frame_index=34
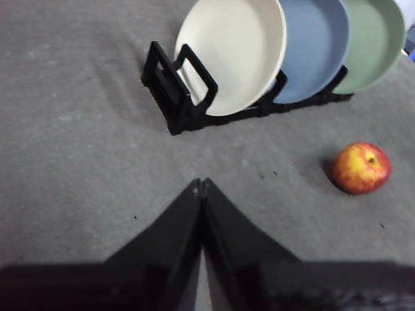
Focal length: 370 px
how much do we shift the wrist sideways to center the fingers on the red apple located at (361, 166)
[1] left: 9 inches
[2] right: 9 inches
[2] right: 9 inches
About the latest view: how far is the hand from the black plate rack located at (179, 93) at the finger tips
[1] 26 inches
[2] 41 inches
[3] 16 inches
[3] 16 inches
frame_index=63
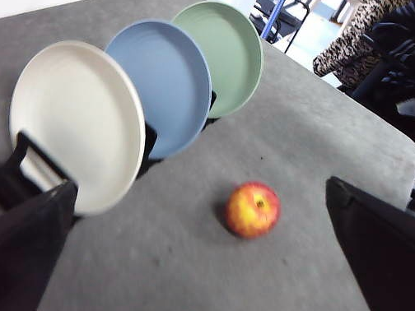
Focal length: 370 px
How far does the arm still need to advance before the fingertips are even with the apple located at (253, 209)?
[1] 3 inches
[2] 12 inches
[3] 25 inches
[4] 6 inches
[2] 12 inches
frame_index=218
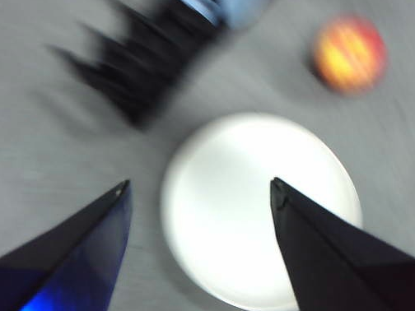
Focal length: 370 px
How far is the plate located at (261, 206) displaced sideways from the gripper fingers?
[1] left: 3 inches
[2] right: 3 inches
[2] right: 3 inches
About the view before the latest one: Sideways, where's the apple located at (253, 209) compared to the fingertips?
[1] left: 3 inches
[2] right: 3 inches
[2] right: 3 inches
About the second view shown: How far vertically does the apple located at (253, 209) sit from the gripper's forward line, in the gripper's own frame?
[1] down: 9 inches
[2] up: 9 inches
[1] down: 9 inches
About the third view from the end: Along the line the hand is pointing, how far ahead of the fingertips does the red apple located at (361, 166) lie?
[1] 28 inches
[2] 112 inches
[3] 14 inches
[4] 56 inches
[3] 14 inches
